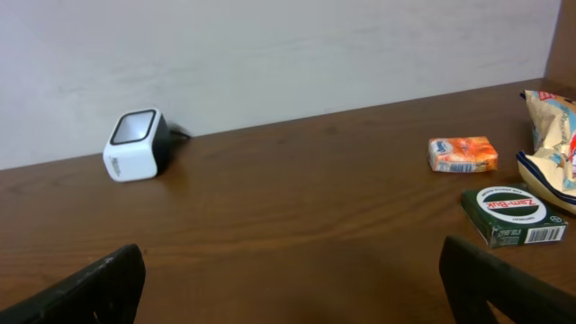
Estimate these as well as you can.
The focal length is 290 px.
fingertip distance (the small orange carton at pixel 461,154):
14.8 inches.
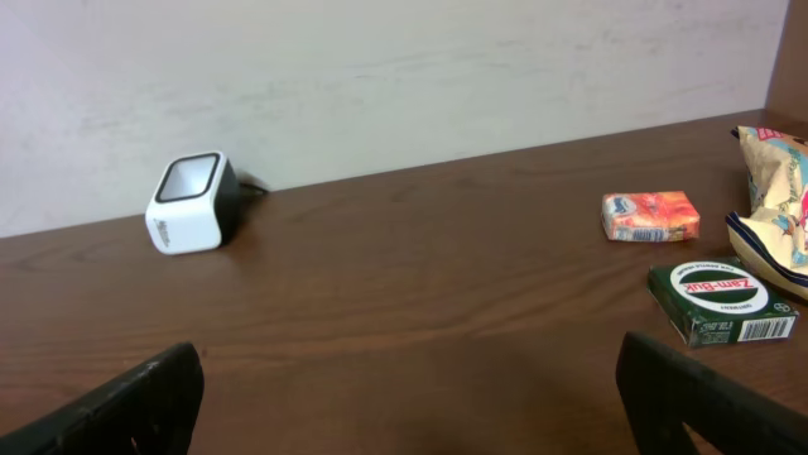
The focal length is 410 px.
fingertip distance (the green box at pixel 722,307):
11.5 inches.
